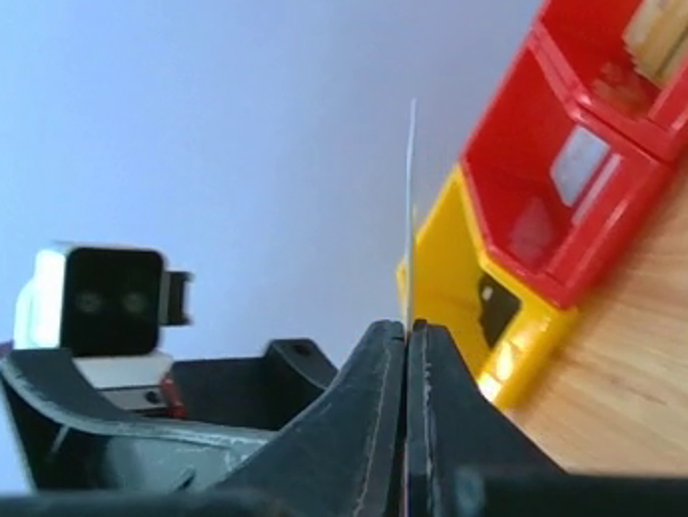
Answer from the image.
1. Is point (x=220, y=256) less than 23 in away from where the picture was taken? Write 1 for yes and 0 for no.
0
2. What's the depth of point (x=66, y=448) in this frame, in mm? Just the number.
250
